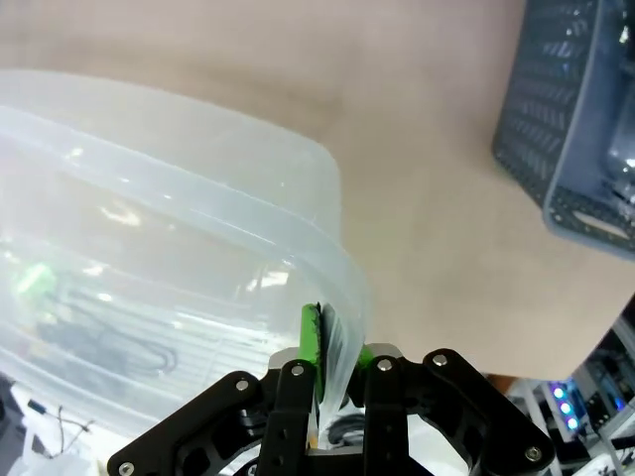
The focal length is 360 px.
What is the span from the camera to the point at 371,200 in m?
0.34

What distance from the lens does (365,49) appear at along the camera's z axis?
0.882ft

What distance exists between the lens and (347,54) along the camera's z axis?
27.2 cm

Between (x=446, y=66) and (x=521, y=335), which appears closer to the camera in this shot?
(x=446, y=66)

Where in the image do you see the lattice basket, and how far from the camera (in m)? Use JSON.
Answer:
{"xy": [561, 130], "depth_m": 0.190}

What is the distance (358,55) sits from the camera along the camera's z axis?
10.71 inches

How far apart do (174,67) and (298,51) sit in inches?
4.45

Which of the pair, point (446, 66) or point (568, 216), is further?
point (446, 66)

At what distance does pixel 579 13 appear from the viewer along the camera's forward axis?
160 millimetres

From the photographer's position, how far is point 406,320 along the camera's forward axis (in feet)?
1.34

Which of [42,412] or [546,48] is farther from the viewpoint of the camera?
[42,412]

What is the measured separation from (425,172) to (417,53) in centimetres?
10.9

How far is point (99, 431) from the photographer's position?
67.8cm

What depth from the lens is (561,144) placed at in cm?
19.1

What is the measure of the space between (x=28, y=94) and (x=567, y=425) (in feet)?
7.48

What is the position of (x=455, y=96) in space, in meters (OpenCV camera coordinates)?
(0.121, -0.131, 0.283)

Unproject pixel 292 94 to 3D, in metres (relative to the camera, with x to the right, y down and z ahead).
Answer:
(-0.022, -0.130, 0.292)

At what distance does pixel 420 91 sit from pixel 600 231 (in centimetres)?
19.4
